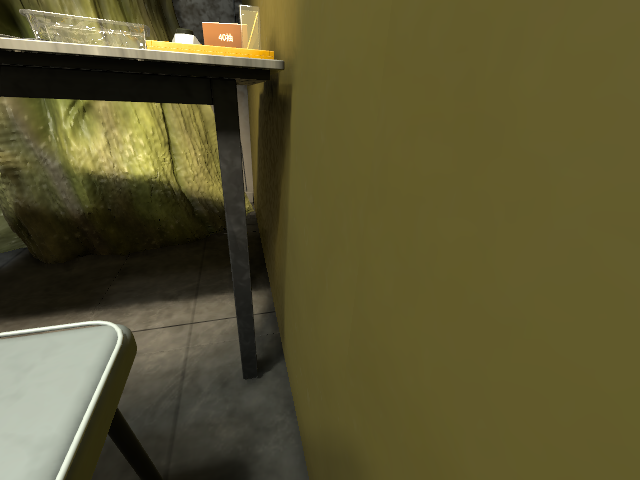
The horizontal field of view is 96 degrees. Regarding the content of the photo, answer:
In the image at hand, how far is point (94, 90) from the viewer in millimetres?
431

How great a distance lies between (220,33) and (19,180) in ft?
3.874

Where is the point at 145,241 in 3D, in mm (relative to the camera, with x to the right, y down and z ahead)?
(-840, 7, 1383)

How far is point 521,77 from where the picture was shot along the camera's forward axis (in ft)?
0.308

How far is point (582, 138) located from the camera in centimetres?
7.9

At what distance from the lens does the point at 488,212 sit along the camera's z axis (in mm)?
111

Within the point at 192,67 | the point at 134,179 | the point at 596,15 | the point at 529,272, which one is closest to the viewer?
the point at 596,15

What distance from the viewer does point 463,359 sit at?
5.13 inches

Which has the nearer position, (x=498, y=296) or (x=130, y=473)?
(x=498, y=296)

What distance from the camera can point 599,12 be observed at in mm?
73

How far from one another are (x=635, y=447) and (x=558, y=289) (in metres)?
0.041

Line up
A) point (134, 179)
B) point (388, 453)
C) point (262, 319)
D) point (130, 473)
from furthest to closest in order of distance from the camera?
point (134, 179) → point (262, 319) → point (130, 473) → point (388, 453)

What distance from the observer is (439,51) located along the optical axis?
0.129 m

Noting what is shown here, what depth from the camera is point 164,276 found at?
3.949ft

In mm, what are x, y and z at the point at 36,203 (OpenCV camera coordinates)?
(-1170, -151, 1186)

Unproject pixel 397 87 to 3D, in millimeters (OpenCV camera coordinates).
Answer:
(44, -87, 164)

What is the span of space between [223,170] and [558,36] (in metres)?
0.512

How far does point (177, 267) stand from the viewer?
126.9 cm

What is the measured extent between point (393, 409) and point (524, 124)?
19.0 centimetres

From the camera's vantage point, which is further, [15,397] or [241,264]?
[241,264]

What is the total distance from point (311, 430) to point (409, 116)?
555 millimetres

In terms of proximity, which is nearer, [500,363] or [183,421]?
[500,363]

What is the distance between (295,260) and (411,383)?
383mm
